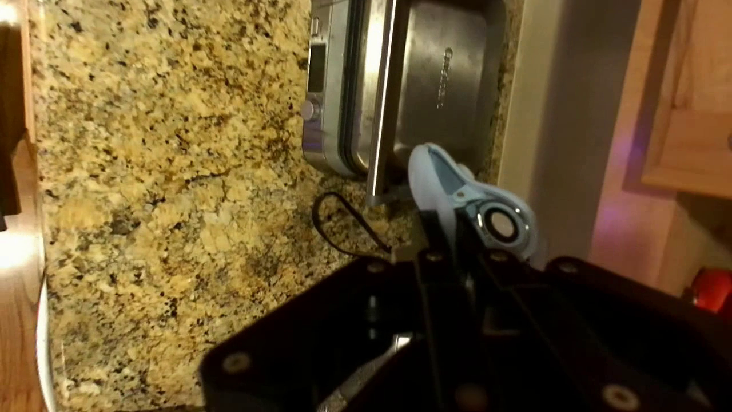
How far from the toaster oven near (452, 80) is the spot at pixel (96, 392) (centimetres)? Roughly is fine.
66 cm.
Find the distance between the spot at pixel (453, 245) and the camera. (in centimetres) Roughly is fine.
16 cm.
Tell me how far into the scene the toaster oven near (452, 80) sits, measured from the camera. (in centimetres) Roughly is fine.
58 cm.
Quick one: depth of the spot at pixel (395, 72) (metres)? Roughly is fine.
0.51 m.
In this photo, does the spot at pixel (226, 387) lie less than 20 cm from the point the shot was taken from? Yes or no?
Yes.
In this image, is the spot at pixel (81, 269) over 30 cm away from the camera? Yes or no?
Yes.
